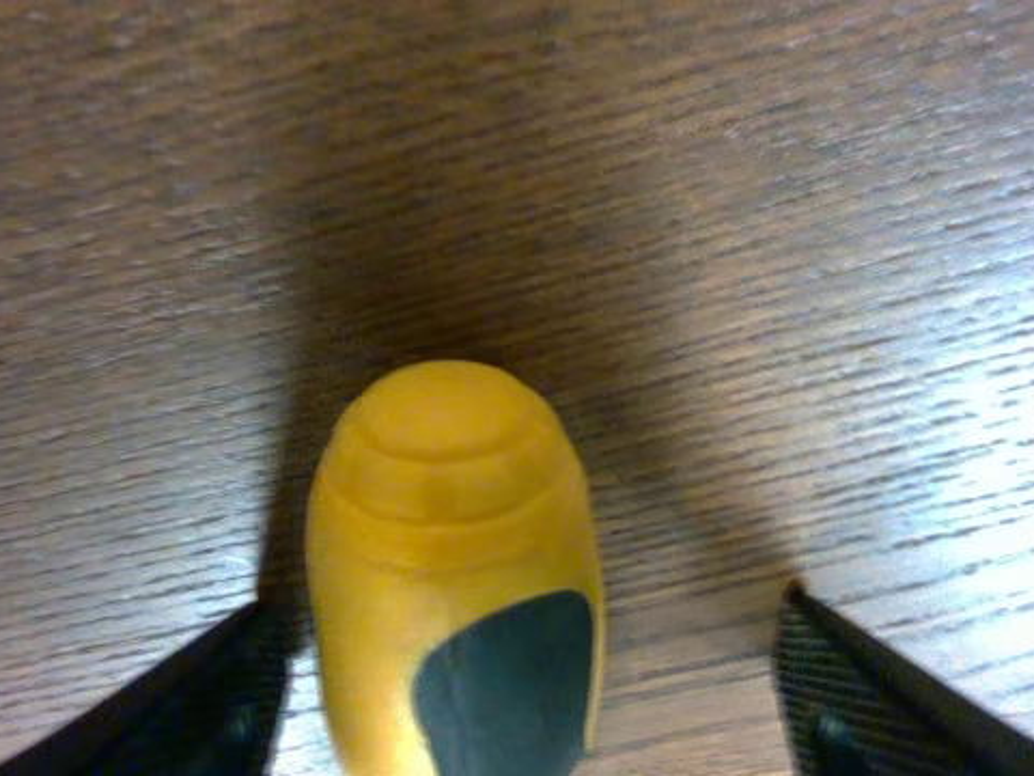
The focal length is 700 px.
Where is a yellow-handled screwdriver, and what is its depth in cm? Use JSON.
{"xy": [451, 546], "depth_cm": 6.2}
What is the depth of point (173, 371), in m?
0.081
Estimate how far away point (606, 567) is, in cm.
9.3
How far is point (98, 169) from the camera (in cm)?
7.2
